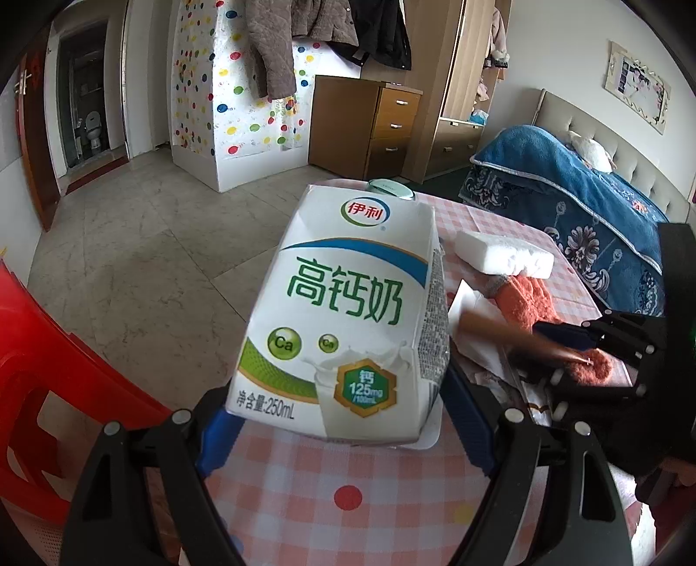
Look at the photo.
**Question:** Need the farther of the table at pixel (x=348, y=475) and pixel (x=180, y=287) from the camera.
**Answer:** pixel (x=180, y=287)

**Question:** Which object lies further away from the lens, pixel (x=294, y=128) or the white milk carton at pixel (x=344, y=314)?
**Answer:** pixel (x=294, y=128)

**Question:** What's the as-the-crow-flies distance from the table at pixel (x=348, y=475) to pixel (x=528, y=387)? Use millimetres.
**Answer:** about 142mm

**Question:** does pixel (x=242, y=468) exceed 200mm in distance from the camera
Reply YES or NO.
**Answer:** NO

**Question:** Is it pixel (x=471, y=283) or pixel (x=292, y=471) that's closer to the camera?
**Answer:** pixel (x=292, y=471)

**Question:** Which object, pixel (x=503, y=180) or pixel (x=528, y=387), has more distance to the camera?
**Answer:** pixel (x=503, y=180)

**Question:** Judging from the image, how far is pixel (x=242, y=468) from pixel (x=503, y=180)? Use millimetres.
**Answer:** about 637mm

